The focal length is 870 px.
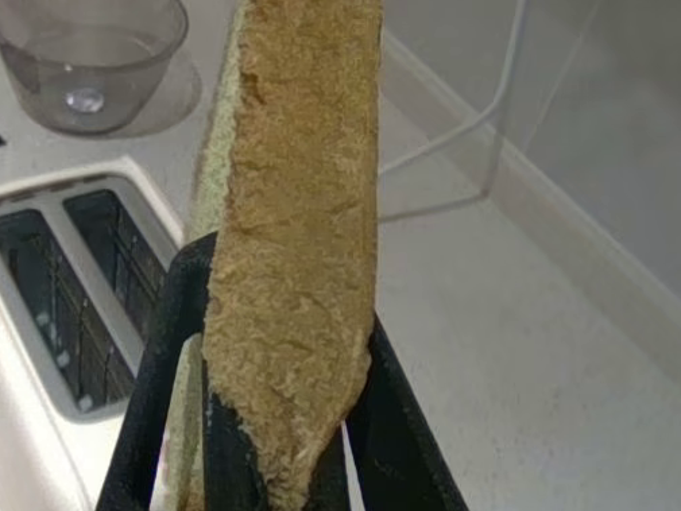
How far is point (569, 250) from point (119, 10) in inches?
17.04

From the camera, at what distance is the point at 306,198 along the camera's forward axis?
0.306 ft

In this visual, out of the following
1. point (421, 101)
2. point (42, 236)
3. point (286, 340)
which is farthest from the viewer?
point (421, 101)

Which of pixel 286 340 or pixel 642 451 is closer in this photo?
pixel 286 340

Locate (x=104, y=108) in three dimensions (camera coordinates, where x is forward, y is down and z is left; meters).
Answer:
(0.709, -0.122, 0.195)

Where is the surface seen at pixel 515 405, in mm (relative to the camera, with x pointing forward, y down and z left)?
(641, 106, -120)

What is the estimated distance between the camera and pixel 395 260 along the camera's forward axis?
2.358 ft

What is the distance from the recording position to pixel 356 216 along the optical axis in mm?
94

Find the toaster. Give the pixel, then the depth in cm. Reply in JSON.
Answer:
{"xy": [42, 322], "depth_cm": 38.4}

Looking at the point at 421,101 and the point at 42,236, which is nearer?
the point at 42,236

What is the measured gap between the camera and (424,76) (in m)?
0.84

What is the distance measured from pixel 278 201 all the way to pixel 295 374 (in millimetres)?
19

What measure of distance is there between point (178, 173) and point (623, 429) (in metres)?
0.39

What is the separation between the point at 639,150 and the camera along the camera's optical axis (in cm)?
69.0

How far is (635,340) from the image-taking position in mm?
713

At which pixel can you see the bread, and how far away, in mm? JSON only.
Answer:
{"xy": [298, 228], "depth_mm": 92}

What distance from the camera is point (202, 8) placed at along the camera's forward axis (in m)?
0.93

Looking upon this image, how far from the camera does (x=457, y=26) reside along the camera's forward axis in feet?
2.63

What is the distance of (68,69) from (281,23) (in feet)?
1.97
